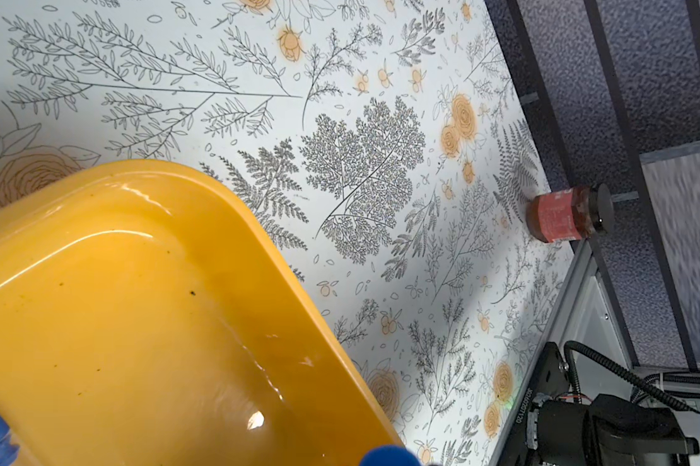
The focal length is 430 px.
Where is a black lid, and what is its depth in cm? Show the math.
Position in the image: (597, 194)
Opposite edges: (600, 183), (600, 233)
Apparent size = 233 − 183 = 50 px
True size ≈ 5.2 cm
Distance = focal length × true size ÷ apparent size = 430 × 5.2 ÷ 50 = 44.7 cm
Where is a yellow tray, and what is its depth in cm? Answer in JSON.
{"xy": [113, 313], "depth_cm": 20.2}
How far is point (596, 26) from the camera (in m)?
0.51
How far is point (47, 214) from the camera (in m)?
0.14
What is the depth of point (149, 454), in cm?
20.7
